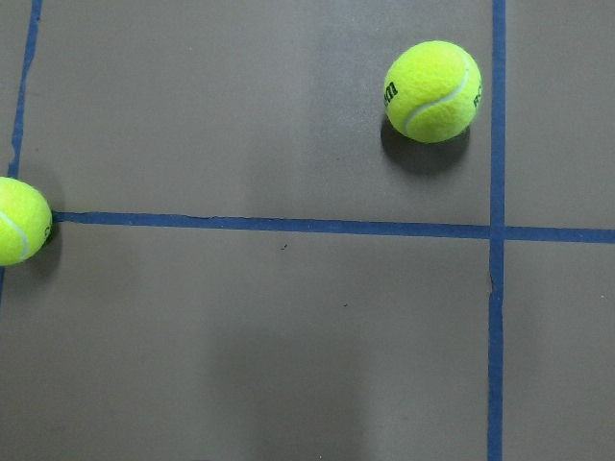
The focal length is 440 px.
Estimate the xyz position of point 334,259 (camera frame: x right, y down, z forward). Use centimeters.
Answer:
(2.0, 2.4, 34.3)

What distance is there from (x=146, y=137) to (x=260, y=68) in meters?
0.112

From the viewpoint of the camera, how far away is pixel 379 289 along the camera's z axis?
0.337 metres

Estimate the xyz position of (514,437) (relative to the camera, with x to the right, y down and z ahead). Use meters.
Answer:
(0.146, 0.148, 0.314)

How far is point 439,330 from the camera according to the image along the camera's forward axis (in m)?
0.328

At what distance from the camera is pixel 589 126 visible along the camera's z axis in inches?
12.94

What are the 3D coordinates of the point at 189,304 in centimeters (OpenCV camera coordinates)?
(-9.5, 6.1, 35.4)

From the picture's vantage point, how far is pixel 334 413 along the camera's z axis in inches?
13.04

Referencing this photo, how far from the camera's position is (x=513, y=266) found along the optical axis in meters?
0.326

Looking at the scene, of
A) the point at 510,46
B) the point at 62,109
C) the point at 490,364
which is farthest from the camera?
the point at 62,109

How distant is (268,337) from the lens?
34.3 centimetres

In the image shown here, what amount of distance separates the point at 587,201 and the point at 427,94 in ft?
0.489

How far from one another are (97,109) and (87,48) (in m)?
0.058

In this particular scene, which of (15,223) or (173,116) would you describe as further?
(173,116)

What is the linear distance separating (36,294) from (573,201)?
431mm

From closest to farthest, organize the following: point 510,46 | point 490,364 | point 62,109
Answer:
1. point 490,364
2. point 510,46
3. point 62,109

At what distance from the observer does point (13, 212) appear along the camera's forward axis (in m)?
0.323

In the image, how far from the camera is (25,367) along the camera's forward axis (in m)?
0.366

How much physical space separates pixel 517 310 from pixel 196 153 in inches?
10.89

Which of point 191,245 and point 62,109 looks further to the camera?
point 62,109

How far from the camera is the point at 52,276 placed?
1.217 feet

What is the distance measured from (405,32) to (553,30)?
111 mm
